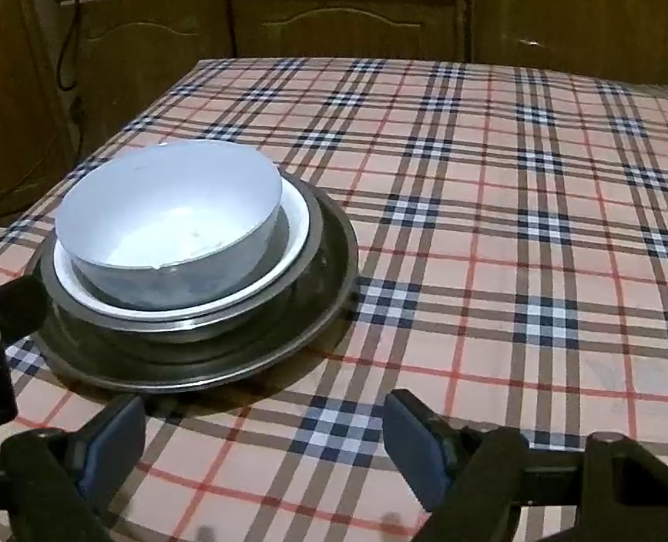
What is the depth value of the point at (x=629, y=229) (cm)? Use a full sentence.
From where the picture was taken, the point at (x=629, y=229) is about 38.6 cm away.
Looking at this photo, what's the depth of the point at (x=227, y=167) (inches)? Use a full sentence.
From the lens, the point at (x=227, y=167) is about 13.6 in away.
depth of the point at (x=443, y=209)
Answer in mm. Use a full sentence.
From the viewpoint of this photo, the point at (x=443, y=209) is 417 mm away.
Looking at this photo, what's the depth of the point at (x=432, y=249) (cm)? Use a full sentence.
The distance from the camera to the point at (x=432, y=249) is 38.2 cm.
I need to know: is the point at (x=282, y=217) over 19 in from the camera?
no
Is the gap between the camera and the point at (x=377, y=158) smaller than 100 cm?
yes
